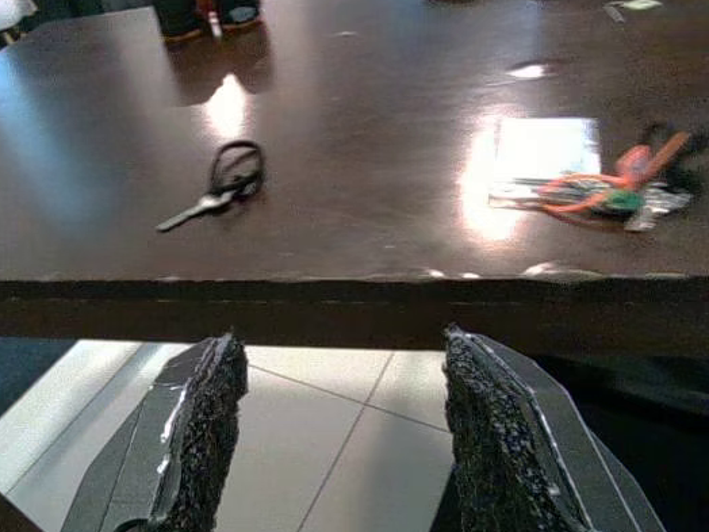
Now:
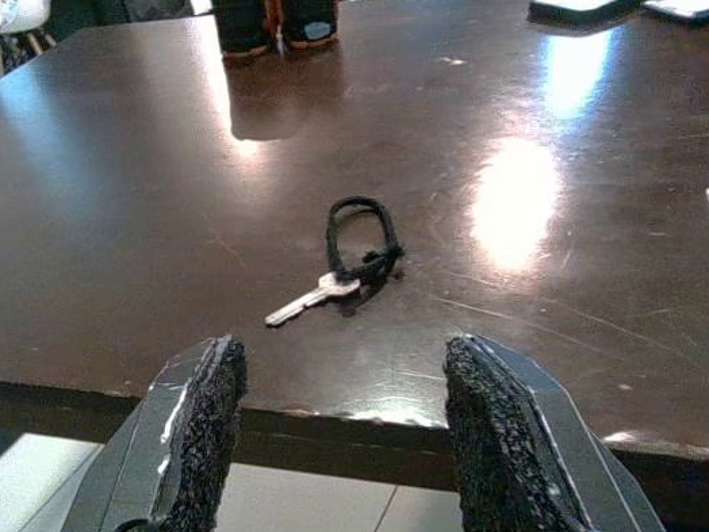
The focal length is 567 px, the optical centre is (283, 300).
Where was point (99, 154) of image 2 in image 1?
[52, 125]
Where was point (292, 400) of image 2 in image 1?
[170, 271]
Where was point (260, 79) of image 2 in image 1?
[197, 59]
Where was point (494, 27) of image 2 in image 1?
[391, 3]
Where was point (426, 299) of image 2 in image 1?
[277, 204]
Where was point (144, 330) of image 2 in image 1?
[74, 241]
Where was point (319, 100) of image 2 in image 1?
[236, 72]
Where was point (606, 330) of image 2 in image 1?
[391, 212]
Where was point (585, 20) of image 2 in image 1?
out of view
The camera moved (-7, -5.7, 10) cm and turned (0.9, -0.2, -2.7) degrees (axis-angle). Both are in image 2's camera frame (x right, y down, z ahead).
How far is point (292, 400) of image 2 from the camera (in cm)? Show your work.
Match in image 1: (170, 271)
Lens distortion: small
Corrected for the turn = (170, 271) rotated by (-0.9, 0.2, 2.7) degrees = (173, 275)
Parallax in y = 275 - 400 = -125 px
Pixels from centre = 275 - 300 = -25 px
Depth = (focal length × move down - pixels from centre × move ahead) / parallax = (567 × (-5.7) - (-25) × 10) / (-125) = (-3231.9 - (-250)) / (-125) = -2981.9 / (-125) = 23.9 cm
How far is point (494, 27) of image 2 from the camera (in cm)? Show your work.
Match in image 1: (391, 3)
Lens distortion: small
Corrected for the turn = (391, 3) rotated by (-0.9, 0.2, 2.7) degrees = (406, 19)
Parallax in x = 406 - 494 = -88 px
Pixels from centre = 406 - 283 = 123 px
Depth = (focal length × move right - pixels from centre × move ahead) / parallax = (567 × (-7) - 123 × 10) / (-88) = (-3969 - 1230) / (-88) = -5199 / (-88) = 59.1 cm
